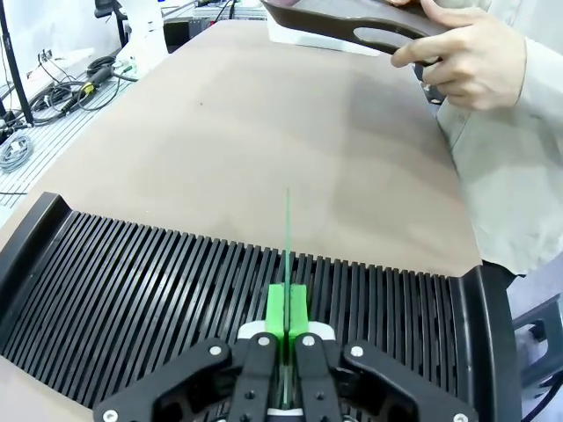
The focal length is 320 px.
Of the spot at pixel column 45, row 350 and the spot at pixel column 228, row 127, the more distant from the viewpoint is the spot at pixel column 228, row 127.
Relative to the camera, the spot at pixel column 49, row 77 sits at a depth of 34.9 inches.
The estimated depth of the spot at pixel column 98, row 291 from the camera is 9.4 inches.
